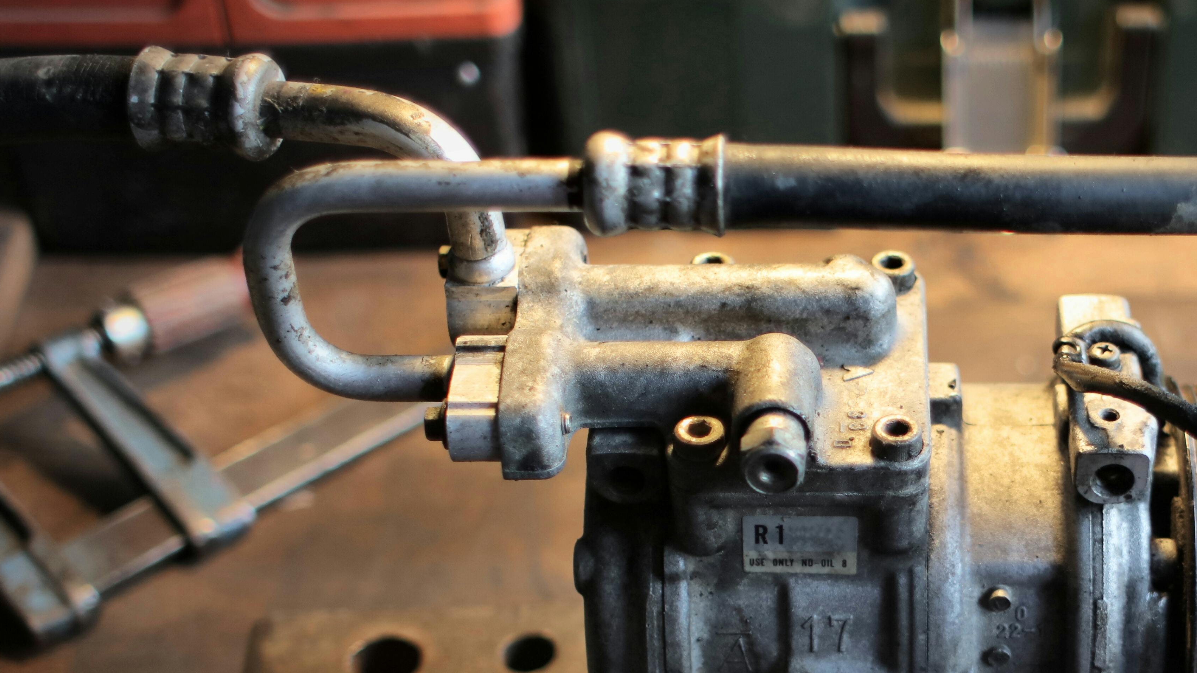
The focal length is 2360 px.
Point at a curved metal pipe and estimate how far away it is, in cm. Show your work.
Position in the image: (377, 196)
Endpoints: (266, 333), (572, 160)
Apparent size = √((572 − 266)² + (333 − 160)²) = 352 px
Real size ≈ 8.9 cm
Distance from the camera = focal length × real size / apparent size = 2360 × 8.9 / 352 = 59.7 cm
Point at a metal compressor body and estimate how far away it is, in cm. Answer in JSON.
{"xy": [899, 530], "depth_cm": 61.6}
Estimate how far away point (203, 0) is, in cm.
96.6
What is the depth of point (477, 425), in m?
0.58
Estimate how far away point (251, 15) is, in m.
0.97
